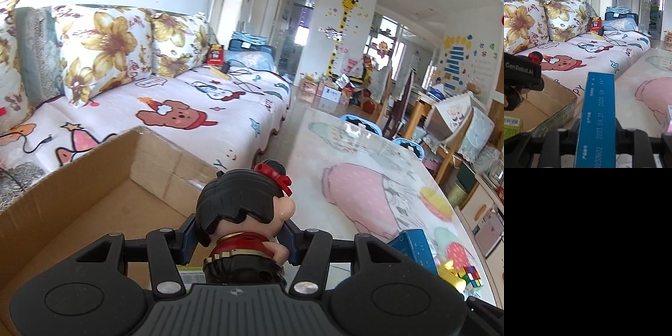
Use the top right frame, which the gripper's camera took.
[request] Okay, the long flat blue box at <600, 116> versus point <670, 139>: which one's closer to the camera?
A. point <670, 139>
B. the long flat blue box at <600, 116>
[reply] A.
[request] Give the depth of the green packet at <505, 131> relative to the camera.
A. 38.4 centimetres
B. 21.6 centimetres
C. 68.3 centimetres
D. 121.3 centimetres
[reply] B.
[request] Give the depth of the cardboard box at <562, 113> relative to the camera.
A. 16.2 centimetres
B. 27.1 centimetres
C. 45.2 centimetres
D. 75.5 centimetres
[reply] B.
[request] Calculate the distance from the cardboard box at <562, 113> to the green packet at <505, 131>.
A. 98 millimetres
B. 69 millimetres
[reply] A.
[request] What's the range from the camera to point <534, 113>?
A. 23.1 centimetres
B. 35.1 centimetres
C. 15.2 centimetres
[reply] B.
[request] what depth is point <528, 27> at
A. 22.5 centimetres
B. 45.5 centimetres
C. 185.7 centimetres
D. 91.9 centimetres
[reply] D.
